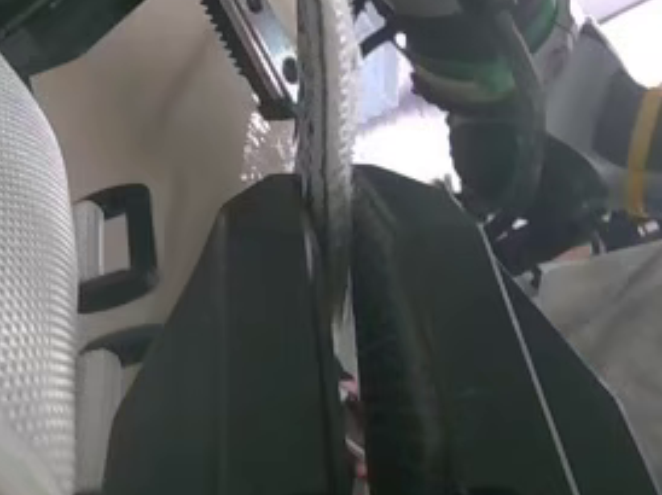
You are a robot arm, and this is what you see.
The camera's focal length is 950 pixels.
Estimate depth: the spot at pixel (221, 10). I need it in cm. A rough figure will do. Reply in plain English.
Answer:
The spot at pixel (221, 10) has a depth from the camera of 21 centimetres.
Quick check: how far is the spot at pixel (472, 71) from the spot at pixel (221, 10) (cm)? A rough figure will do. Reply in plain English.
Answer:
A string stretched from the spot at pixel (472, 71) to the spot at pixel (221, 10) would measure 16 centimetres.
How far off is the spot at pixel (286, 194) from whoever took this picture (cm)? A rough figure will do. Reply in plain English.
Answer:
The distance between the lens and the spot at pixel (286, 194) is 8 centimetres.
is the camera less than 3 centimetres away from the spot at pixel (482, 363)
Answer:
No.
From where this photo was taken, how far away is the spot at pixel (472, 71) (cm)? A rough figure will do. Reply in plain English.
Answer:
The spot at pixel (472, 71) is at a depth of 35 centimetres.
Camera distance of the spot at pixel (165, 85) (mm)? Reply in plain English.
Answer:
In camera coordinates, the spot at pixel (165, 85) has a depth of 344 millimetres.
